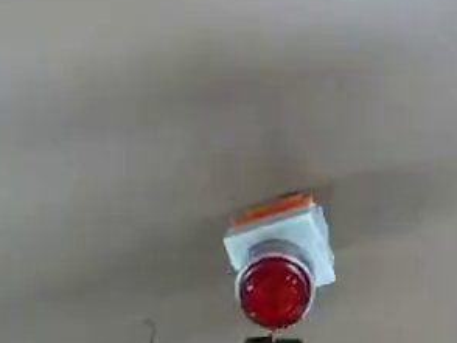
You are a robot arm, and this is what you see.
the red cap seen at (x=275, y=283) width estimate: 2.4 cm
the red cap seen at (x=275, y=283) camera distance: 20.1 cm
